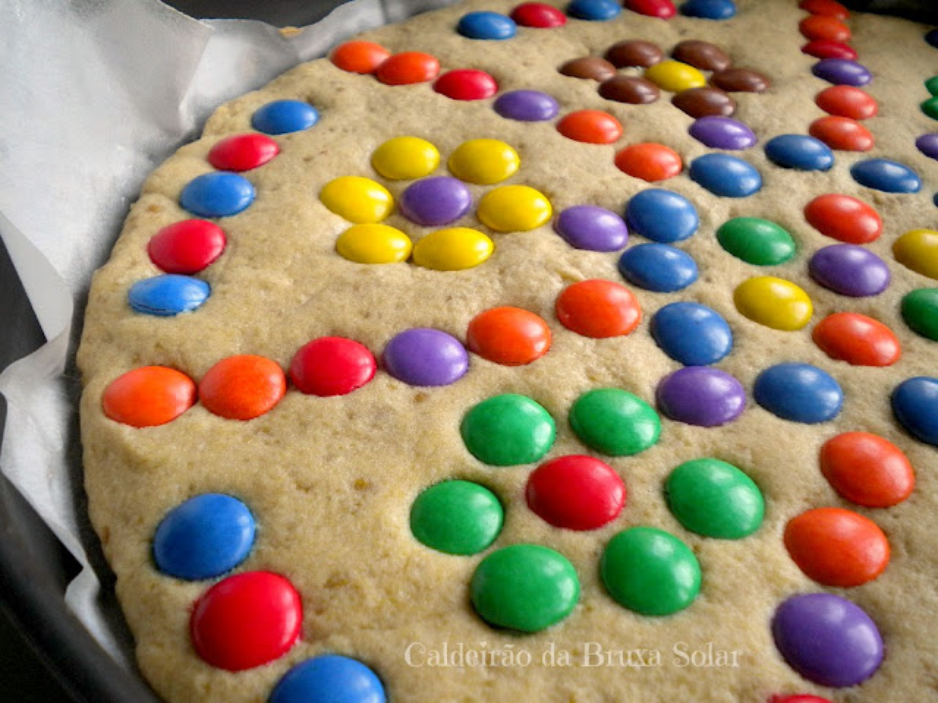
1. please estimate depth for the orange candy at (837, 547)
Somewhere near 17.3 centimeters.
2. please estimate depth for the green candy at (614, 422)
About 18.6 centimeters.
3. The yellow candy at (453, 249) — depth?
The yellow candy at (453, 249) sits about 21.4 centimeters away.
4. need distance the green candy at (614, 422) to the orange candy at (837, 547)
The distance is about 3.5 centimeters.
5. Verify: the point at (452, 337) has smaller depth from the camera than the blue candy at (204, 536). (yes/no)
no
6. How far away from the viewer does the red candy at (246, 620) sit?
Approximately 16.6 centimeters.
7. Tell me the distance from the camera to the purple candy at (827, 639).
It's about 16.4 centimeters away.
